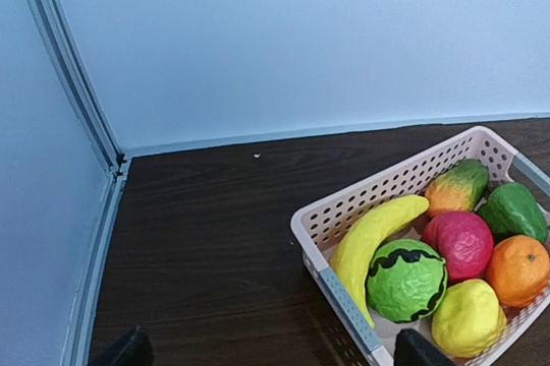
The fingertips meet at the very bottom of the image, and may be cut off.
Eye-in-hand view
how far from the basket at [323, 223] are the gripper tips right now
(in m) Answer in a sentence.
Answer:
The straight-line distance between the gripper tips and the basket at [323, 223] is 0.253 m.
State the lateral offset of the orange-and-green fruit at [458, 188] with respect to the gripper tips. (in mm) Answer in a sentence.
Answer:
The lateral move that lines the hand up with the orange-and-green fruit at [458, 188] is 214 mm right.
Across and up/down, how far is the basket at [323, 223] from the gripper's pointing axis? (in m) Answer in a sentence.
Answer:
Aligning the claw with the basket at [323, 223] in the gripper frame takes 0.051 m right and 0.099 m down.
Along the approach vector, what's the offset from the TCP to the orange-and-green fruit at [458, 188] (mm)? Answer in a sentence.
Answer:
Measured along the approach axis, the fingertips are short of the orange-and-green fruit at [458, 188] by 254 mm.
